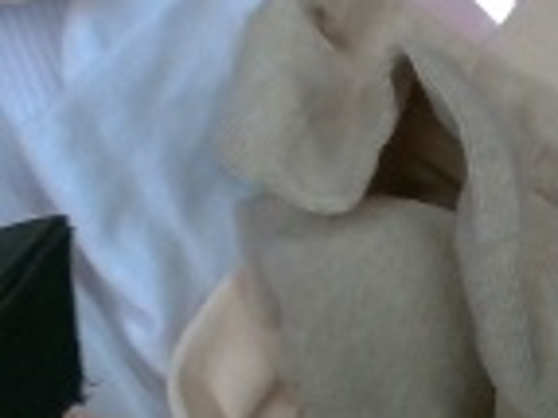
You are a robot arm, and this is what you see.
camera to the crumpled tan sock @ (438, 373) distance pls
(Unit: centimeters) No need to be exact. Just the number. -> 15
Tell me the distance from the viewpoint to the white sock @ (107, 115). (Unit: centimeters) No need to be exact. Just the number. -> 18
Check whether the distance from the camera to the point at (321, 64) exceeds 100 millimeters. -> Yes.
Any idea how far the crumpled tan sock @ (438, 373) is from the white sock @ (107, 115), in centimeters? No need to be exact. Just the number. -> 9
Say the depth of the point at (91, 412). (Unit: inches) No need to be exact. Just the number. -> 8
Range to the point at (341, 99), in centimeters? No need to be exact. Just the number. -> 17
